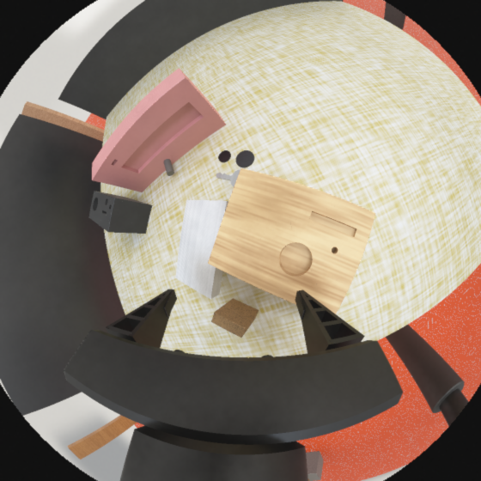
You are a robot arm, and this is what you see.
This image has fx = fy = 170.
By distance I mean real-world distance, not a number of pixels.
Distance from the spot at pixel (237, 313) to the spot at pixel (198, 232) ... 11.0 cm
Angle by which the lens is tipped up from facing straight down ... 21 deg
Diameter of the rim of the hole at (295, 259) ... 2.9 cm
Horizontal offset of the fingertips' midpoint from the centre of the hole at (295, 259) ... 4.5 cm
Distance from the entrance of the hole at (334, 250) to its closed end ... 1.0 cm
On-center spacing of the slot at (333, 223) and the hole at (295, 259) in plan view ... 4.4 cm
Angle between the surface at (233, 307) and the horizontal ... 90 deg
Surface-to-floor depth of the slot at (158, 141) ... 0.8 cm
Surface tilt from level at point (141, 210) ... 90 deg
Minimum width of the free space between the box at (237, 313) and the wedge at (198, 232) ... 2.0 cm
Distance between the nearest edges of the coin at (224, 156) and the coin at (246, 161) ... 0.9 cm
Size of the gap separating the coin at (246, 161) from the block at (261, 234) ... 2.5 cm
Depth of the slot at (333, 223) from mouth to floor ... 0.5 cm
